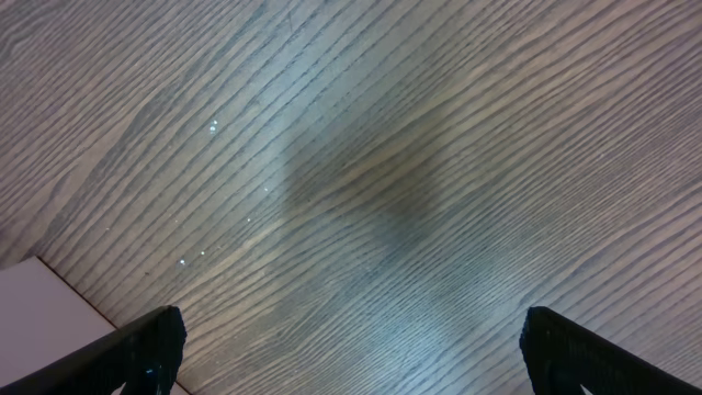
(1) Camera-to-surface at (328,365) range? Roughly is fine.
Solution: From where the picture was taken, the surface at (328,365) is about 0.29 metres away.
(2) I'd like the distance from the camera to the surface at (323,232). Roughly is fine.
Solution: The estimated depth of the surface at (323,232) from the camera is 0.27 metres.
(3) What's the range from the camera to the surface at (40,79)? Roughly is fine.
Solution: The surface at (40,79) is at a depth of 0.24 metres.
(4) Are the camera and the surface at (112,103) more than 0.1 metres apart? Write 1 for yes and 0 for no.
Solution: 1
